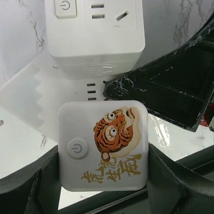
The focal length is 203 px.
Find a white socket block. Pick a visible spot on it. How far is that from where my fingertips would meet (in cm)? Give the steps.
Where the fingertips would meet: pixel (104, 149), depth ≈ 14.9 cm
White socket block: pixel (96, 31), depth ≈ 13.7 cm
Forward = object depth - fingertip depth = 13.7 - 14.9 = -1.2 cm
Right of the fingertips ≈ -0.5 cm
Down from the fingertips ≈ -8.2 cm
Distance = √(forward² + right² + down²) = √((-1.2)² + (-0.5)² + (-8.2)²) = 8.3 cm
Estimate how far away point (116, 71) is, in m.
0.180
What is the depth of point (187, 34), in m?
0.224
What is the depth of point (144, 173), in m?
0.127
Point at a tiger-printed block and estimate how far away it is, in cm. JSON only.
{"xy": [104, 146], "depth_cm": 12.5}
